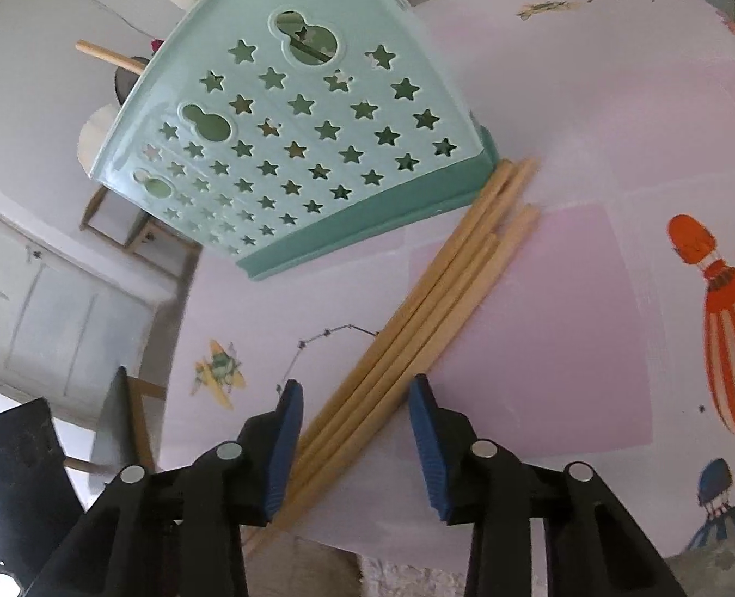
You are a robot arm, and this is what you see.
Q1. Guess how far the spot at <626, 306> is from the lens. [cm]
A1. Looks like 8.9 cm.

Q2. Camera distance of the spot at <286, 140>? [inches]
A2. That's 5.0 in.

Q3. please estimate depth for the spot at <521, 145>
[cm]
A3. About 14.3 cm.

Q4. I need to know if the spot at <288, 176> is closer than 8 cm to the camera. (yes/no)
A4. no

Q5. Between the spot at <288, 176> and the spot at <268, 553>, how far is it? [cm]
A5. They're about 18.8 cm apart.

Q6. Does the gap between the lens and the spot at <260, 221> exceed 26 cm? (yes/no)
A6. no

